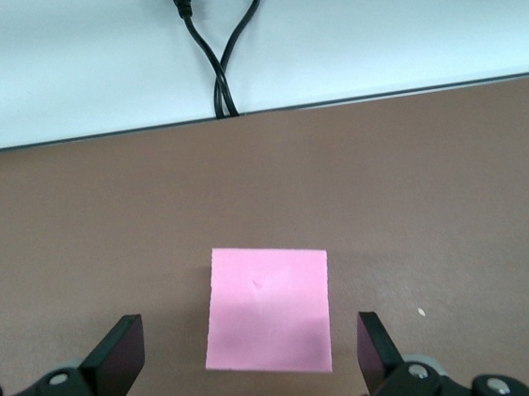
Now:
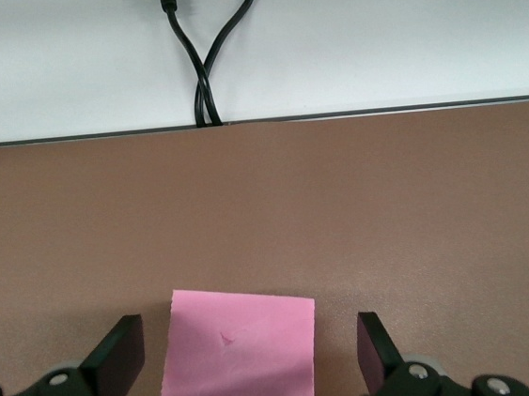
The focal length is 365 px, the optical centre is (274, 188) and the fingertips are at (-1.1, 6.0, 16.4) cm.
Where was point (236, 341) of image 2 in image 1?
[265, 286]
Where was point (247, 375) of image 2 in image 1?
[275, 315]
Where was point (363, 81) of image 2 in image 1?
[362, 69]
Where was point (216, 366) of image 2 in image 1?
[250, 307]
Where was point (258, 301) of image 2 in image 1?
[281, 254]
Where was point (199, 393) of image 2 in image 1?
[237, 334]
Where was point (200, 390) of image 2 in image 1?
[238, 331]
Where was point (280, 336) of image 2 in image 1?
[300, 281]
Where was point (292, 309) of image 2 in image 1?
[309, 259]
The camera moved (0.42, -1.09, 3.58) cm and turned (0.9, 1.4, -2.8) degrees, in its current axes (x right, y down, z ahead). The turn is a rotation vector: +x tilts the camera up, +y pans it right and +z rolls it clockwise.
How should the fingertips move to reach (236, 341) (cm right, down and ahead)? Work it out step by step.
In image 1: (265, 286)
Lens distortion: small
Without the rotation = (265, 286) rotated by (-0.9, -1.4, 2.8) degrees = (251, 291)
Disparity in y = 291 - 341 = -50 px
Pixels from centre = 291 - 188 = 103 px
Depth = (focal length × move down - pixels from centre × move ahead) / disparity = (365 × (-1.09) - 103 × 3.58) / (-50) = (-397.85 - 368.74) / (-50) = -766.59 / (-50) = 15.3 cm
Right of the camera = (x - centre x) × depth / focal length = (236 - 274) × 15.3 / 365 = -1.6 cm
Down from the camera = (y - centre y) × depth / focal length = (341 - 188) × 15.3 / 365 = 6.4 cm
Offset = (right, down, depth) - fingertips = (-1.6, 6.4, 15.3) - (-1.1, 6.0, 16.4) = (-0.5, 0.4, -1.1) cm
Would the fingertips close on that exact spot? yes
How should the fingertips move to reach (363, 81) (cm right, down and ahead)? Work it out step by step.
In image 1: (362, 69)
Lens distortion: small
Without the rotation = (362, 69) rotated by (-0.9, -1.4, 2.8) degrees = (358, 80)
Disparity in x = 358 - 363 = -5 px, too small to triangulate
Estimated depth ≈ 27.5 cm
Right of the camera = (x - centre x) × depth / focal length = (363 - 274) × 27.5 / 365 = 6.7 cm
Down from the camera = (y - centre y) × depth / focal length = (81 - 188) × 27.5 / 365 = -8.1 cm
Offset = (right, down, depth) - fingertips = (6.7, -8.1, 27.5) - (-1.1, 6.0, 16.4) = (7.8, -14.1, 11.1) cm
Would the fingertips close on that exact spot? no
